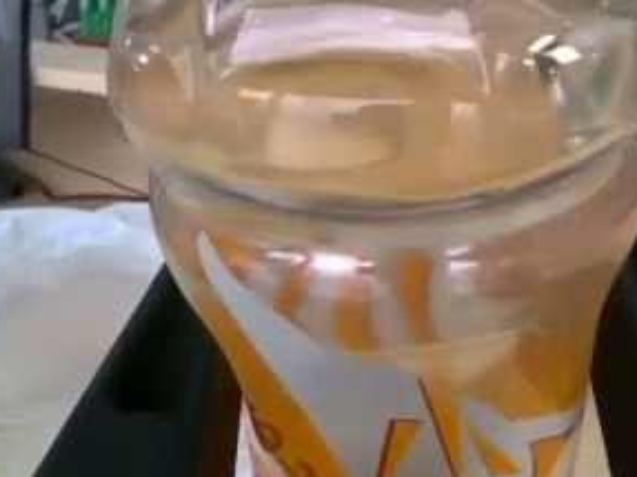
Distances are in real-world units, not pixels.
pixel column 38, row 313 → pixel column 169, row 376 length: 450mm
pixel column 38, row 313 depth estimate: 507mm
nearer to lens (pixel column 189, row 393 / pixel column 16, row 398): Pixel column 189, row 393
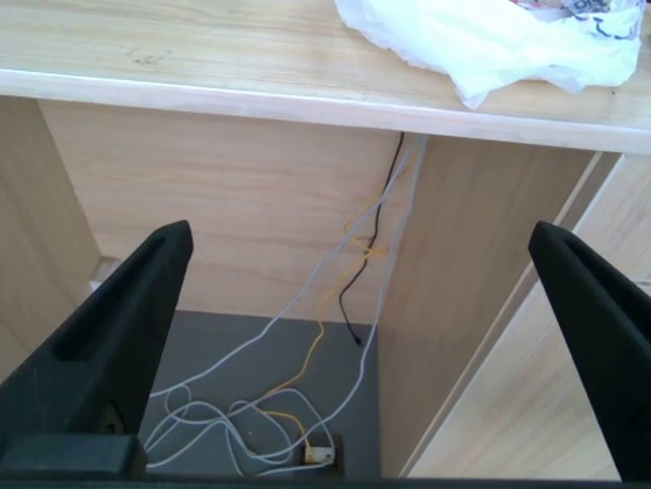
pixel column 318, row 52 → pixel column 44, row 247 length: 809mm
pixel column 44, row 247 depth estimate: 914mm
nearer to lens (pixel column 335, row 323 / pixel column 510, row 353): Pixel column 510, row 353
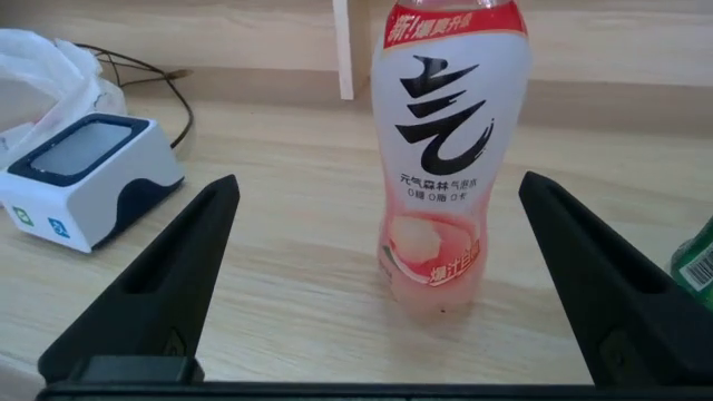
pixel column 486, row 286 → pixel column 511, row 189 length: 112mm
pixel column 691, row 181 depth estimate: 308mm
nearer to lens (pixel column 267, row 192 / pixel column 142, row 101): Pixel column 267, row 192
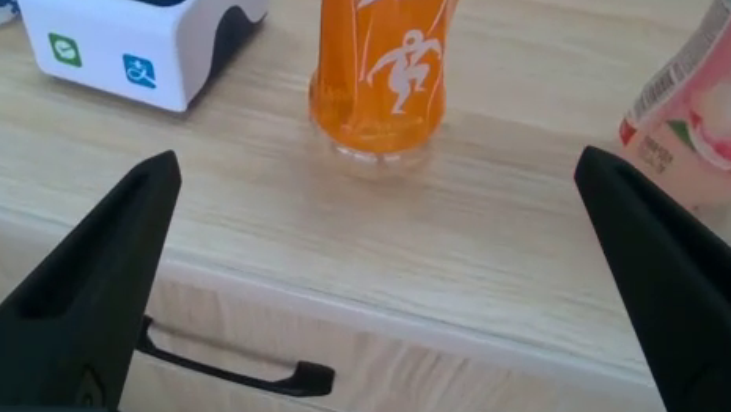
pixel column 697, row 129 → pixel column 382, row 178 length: 145mm
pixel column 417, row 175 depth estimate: 276mm
